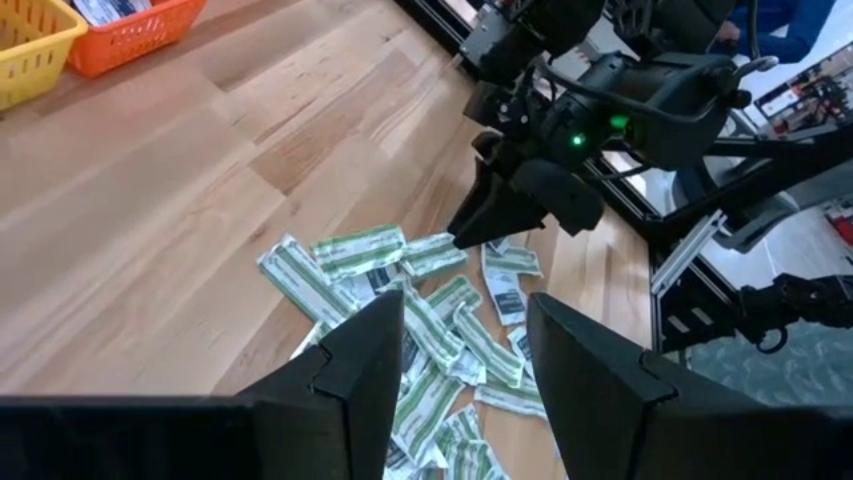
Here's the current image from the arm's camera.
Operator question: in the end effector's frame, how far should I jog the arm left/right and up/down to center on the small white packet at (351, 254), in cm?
To line the gripper up with the small white packet at (351, 254) in its own frame, it should move 7.3 centimetres left and 7.0 centimetres down.
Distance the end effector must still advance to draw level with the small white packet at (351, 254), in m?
The small white packet at (351, 254) lies ahead of the gripper tips, along the gripper axis, by 0.224 metres.
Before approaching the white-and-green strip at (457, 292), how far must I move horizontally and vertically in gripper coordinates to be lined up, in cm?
The alignment correction needed for the white-and-green strip at (457, 292) in the gripper's own frame is 1.4 centimetres right and 12.0 centimetres down.
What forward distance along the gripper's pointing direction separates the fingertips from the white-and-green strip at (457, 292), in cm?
To be level with the white-and-green strip at (457, 292), the gripper must still advance 25.7 centimetres.
